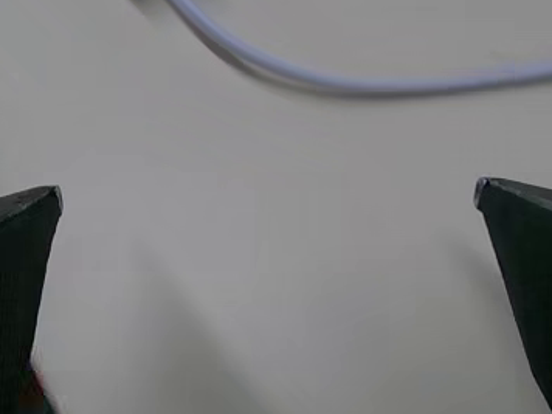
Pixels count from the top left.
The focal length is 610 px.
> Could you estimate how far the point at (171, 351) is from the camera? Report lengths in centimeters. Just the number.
15
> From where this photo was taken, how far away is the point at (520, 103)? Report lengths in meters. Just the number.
0.17
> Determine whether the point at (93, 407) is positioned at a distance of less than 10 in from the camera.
Yes
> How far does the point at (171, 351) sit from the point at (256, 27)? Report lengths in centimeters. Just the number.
10
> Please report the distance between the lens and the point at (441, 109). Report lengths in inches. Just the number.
7
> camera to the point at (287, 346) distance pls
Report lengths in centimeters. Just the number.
15
